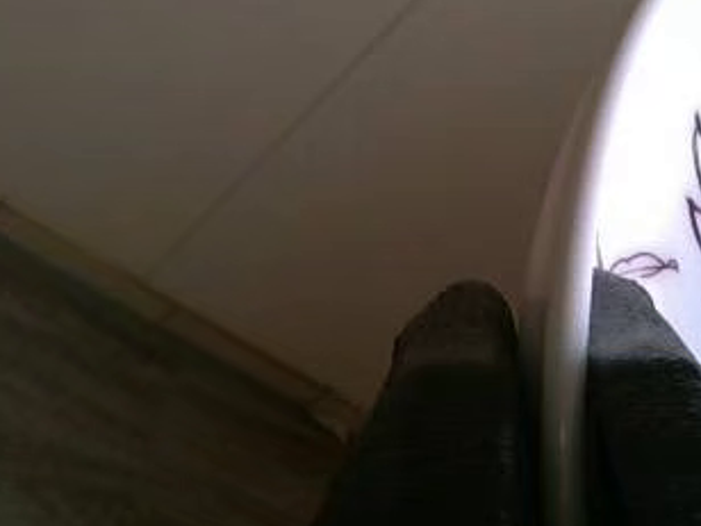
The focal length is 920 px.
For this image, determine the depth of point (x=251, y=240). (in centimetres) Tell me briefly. Its depth is about 93.6 cm.
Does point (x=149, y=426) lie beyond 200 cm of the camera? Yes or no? No.
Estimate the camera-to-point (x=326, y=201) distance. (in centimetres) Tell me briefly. About 87.5 cm from the camera.
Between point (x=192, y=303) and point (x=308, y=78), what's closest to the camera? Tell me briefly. Point (x=308, y=78), by the look of it.
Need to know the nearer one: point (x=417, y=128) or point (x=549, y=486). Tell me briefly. Should be point (x=549, y=486).
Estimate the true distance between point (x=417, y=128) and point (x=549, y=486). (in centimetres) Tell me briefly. About 73.3 cm apart.
